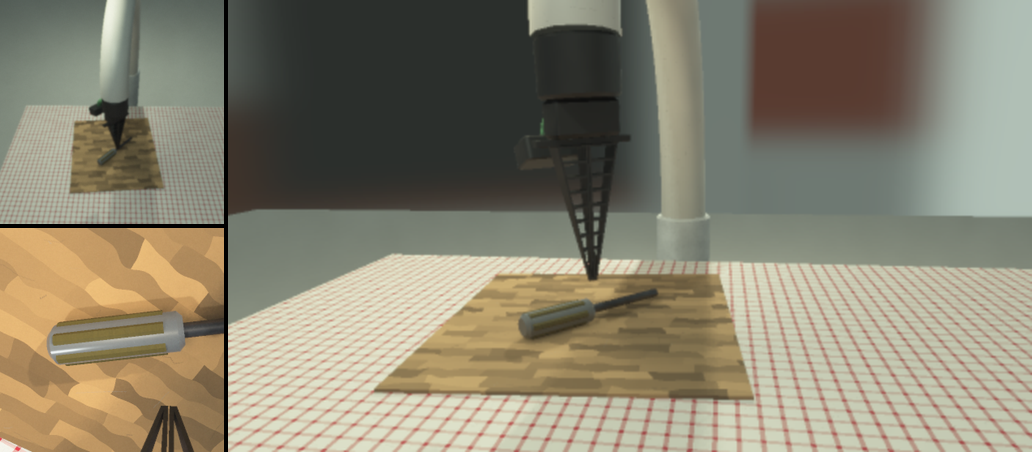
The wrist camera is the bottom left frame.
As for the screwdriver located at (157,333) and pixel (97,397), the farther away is pixel (97,397).
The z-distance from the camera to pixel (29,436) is 0.201 m.
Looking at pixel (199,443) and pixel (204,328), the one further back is pixel (199,443).
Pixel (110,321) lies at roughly 0.139 m from the camera.
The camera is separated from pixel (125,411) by 0.179 m.
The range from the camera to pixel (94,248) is 0.139 m.
